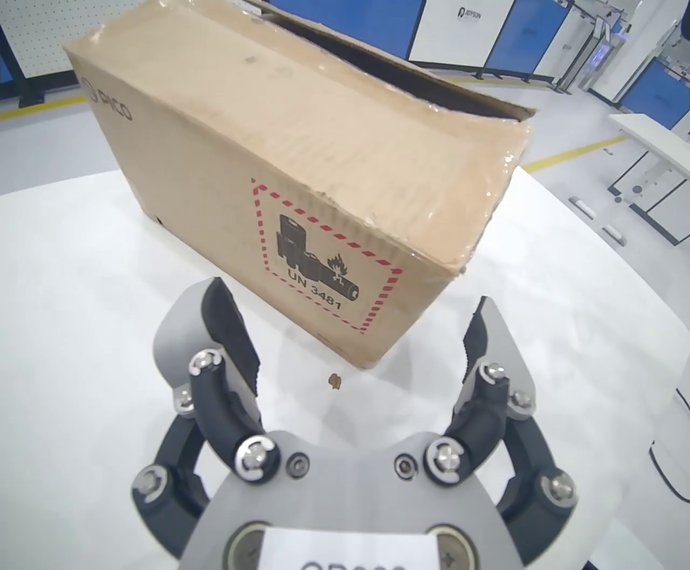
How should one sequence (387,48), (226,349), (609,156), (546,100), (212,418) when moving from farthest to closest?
(546,100)
(609,156)
(387,48)
(226,349)
(212,418)

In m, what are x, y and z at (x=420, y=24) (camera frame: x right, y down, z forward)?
(0.623, -2.389, 2.207)

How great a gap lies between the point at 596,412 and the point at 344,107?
39.6cm

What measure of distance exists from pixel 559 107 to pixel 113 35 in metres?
4.82

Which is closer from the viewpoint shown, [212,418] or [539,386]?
[212,418]

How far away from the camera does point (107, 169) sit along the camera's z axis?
1.11m

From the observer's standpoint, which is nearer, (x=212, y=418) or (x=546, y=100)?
(x=212, y=418)

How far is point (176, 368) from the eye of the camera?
0.09 metres

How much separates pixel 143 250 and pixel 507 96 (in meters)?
4.00

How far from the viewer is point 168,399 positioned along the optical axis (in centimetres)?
19.8

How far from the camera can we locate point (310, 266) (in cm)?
16.7

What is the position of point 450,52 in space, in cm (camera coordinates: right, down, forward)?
(104.5, -247.9, 259.1)

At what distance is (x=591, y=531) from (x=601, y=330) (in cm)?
25.2

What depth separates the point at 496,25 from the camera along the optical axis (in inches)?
100.71

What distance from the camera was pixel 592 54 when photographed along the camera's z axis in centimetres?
347.1

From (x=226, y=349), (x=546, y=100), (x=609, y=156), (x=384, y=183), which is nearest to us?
(x=226, y=349)

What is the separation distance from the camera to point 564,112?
3.18m

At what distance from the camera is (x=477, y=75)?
2997 millimetres

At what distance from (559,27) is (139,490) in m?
5.27

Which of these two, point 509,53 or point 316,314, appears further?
point 509,53

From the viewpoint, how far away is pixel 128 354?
8.19 inches

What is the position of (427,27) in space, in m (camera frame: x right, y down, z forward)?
(0.697, -2.414, 2.254)

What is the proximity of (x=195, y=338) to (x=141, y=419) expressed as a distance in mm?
169
